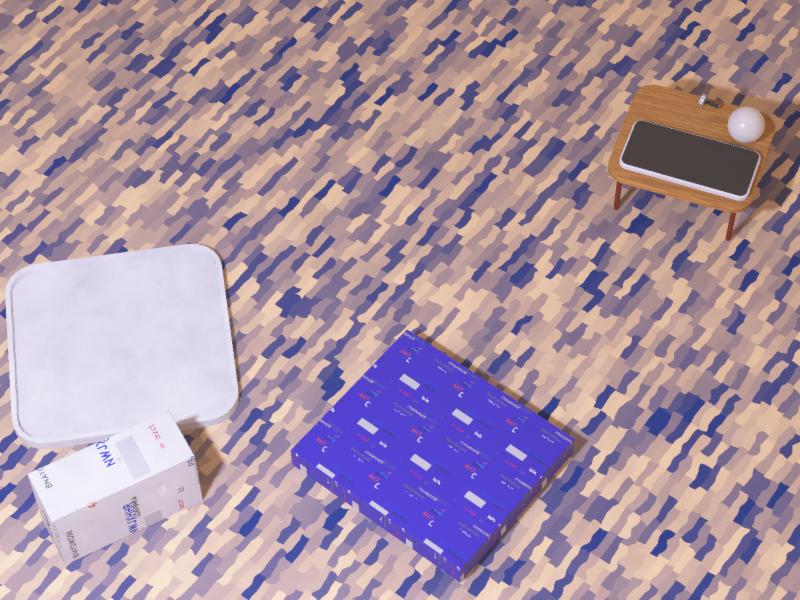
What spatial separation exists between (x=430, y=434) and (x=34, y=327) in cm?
48.3

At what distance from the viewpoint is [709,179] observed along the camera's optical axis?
2291 millimetres

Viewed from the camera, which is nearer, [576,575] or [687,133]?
[576,575]

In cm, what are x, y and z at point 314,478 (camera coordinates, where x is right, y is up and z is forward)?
(-9.3, -19.4, 215.6)

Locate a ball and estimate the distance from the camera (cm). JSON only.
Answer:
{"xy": [746, 125], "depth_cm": 229.9}

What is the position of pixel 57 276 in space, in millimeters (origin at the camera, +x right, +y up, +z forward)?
(-401, 27, 2318)

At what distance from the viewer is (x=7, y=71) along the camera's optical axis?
2.508 m

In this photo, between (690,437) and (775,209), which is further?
(775,209)

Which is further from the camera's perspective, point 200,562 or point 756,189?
point 756,189

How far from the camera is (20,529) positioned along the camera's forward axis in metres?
2.128

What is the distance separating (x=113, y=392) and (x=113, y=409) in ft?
0.074

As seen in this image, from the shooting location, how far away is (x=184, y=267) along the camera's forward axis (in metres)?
2.324

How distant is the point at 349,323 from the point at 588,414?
0.295 m

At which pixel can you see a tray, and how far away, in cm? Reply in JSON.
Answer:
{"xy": [119, 344], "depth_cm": 226.2}

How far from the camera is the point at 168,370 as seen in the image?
2.241 meters

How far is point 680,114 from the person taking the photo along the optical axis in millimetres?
2359

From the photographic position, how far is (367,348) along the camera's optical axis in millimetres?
2259

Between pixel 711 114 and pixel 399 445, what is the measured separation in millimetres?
570

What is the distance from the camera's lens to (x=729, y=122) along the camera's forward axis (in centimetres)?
231.5
